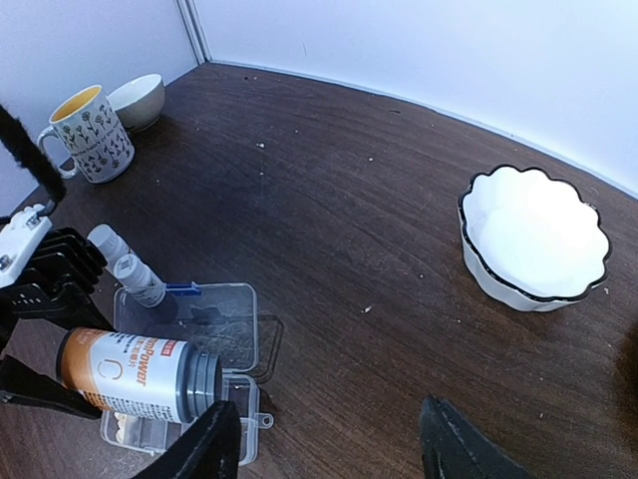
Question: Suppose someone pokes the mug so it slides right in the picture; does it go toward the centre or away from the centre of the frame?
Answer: toward the centre

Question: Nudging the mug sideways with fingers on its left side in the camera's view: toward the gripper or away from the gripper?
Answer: toward the gripper

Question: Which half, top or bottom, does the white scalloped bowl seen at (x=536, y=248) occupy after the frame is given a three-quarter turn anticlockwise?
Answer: bottom

